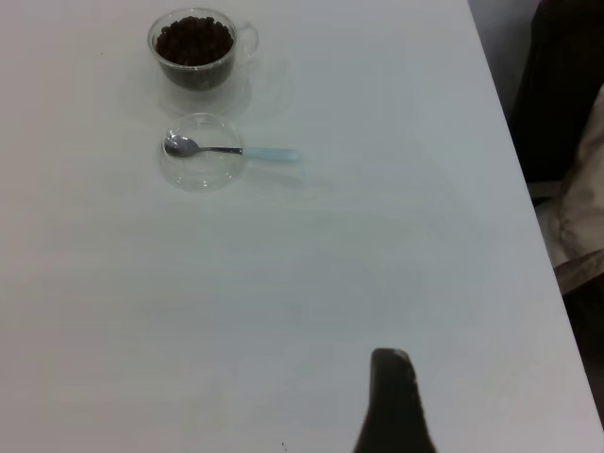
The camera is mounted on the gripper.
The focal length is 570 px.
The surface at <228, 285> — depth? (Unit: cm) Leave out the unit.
50.1
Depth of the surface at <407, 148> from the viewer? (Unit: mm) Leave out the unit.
585
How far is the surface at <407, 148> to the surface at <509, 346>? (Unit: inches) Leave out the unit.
8.6
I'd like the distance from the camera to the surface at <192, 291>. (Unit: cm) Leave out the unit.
49.7
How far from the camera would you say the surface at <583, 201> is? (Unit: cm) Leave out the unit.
84.4
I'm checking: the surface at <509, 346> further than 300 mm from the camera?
Yep.
